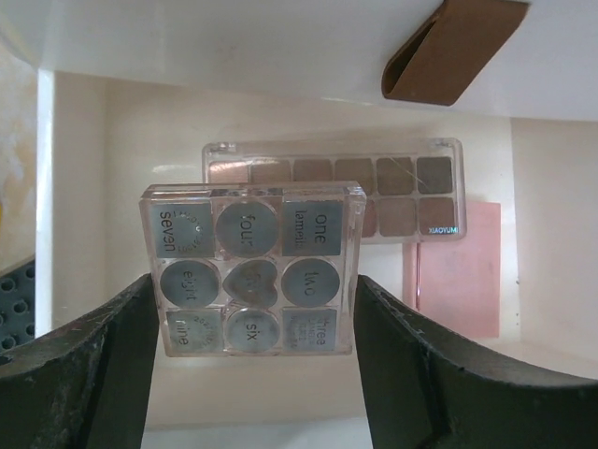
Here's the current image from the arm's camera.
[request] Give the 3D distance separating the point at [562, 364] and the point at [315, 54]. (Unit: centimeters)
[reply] Approximately 19.3 cm
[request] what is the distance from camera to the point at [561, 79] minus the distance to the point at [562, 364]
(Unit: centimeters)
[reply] Approximately -7.2 cm
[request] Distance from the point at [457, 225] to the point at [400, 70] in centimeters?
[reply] Approximately 11.9 cm
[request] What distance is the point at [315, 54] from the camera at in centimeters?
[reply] Approximately 11.6 cm
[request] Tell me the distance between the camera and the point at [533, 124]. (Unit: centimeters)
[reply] Approximately 23.0 cm
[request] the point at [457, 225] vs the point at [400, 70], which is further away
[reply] The point at [457, 225]
